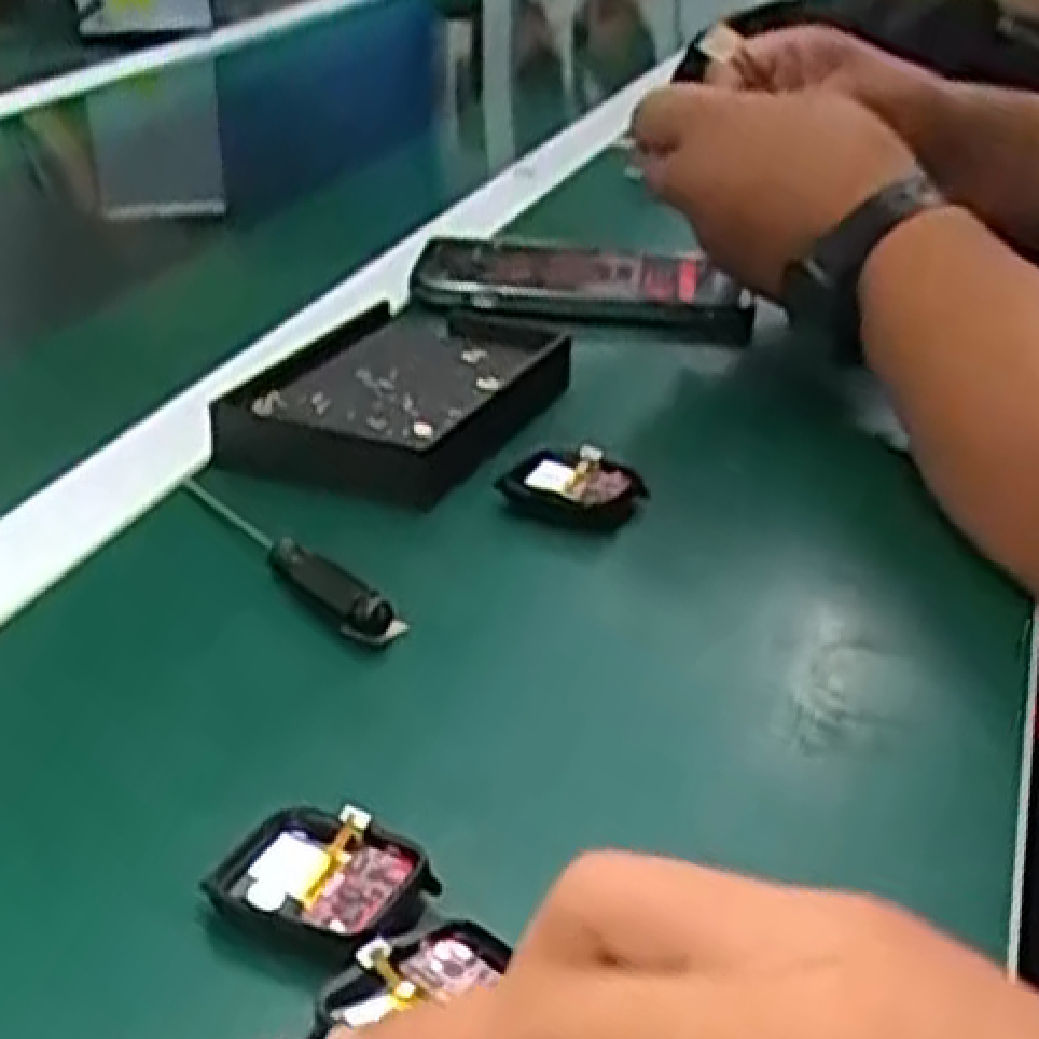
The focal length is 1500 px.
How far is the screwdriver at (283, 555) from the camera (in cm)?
48.4
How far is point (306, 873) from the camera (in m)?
0.338
